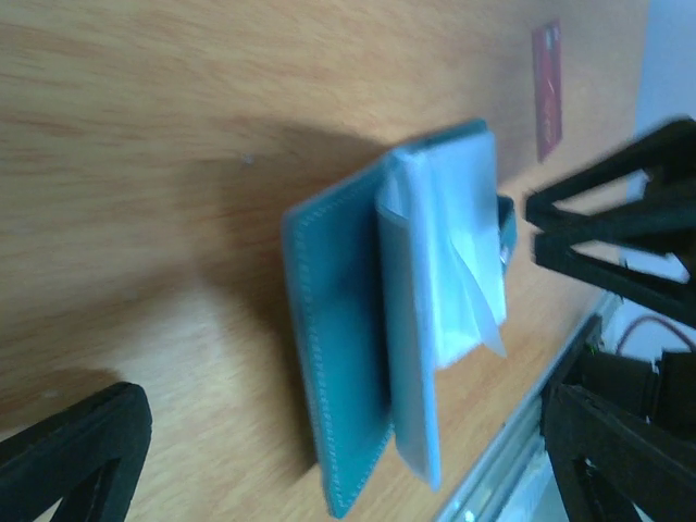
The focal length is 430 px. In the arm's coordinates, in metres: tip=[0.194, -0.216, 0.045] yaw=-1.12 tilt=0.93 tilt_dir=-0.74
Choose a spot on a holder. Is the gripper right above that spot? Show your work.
Holder: at (348, 327)
Where the gripper would land: (238, 363)
Error right in the picture ≈ 0.025 m
Error up in the picture ≈ 0.009 m
Picture right, in the arm's axes = (cos(yaw), sin(yaw)) = (cos(-1.12), sin(-1.12)) = (0.436, -0.900)
Picture up, in the arm's axes = (-sin(yaw), cos(yaw)) = (0.900, 0.436)
Move = error right * picture right + error up * picture up = 0.025 * (0.436, -0.900) + 0.009 * (0.900, 0.436) = (0.019, -0.019) m
Goal = tip + move = (0.194, -0.216) + (0.019, -0.019) = (0.213, -0.235) m
Distance to move = sqrt(0.019^2 + (-0.019)^2) = 0.027 m
Lined up (within 0.02 m)? 0.027 >= 0.02, so no
